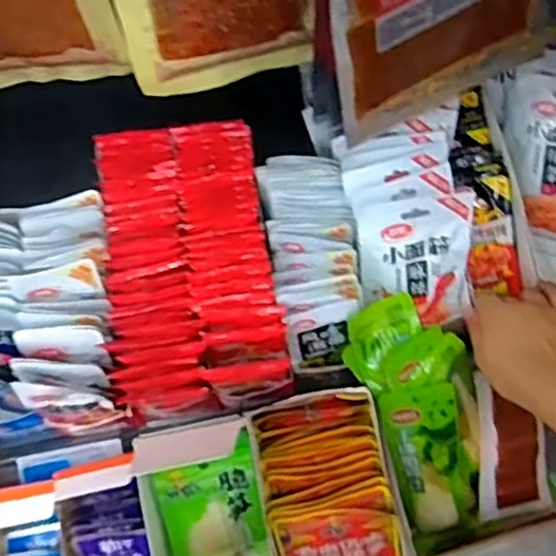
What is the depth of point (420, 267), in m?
0.603
